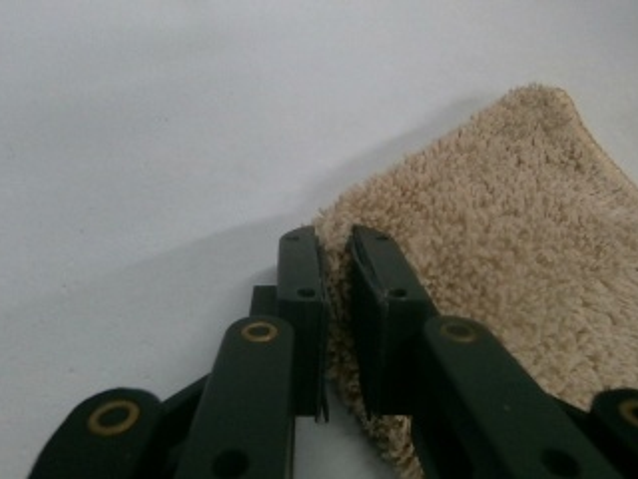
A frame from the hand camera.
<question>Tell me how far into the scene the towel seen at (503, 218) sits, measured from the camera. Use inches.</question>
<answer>5.0 in.</answer>
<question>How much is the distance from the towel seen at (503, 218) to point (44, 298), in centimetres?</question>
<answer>12.0 cm.</answer>
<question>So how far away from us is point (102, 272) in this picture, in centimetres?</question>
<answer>9.8 cm.</answer>
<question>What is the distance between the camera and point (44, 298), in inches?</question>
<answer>3.6 in.</answer>
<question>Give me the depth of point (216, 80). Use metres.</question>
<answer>0.131 m.</answer>
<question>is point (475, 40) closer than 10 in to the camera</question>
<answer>Yes.</answer>
